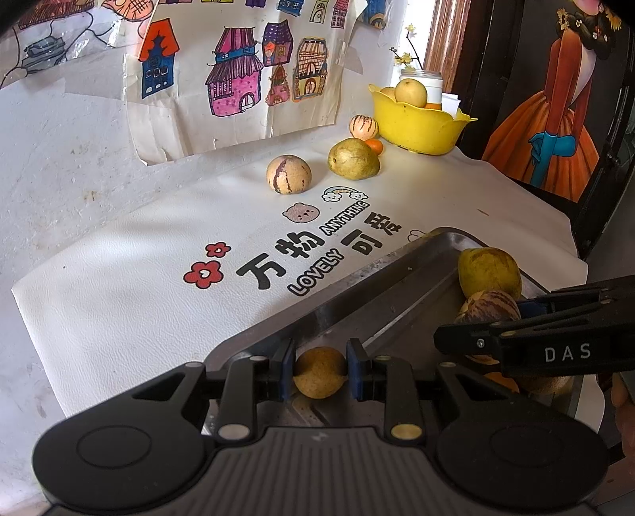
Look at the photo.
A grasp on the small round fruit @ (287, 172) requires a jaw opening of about 5.0 cm.
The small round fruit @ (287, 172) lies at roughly 30.1 cm from the camera.
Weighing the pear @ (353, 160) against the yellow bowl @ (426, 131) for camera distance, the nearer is the pear.
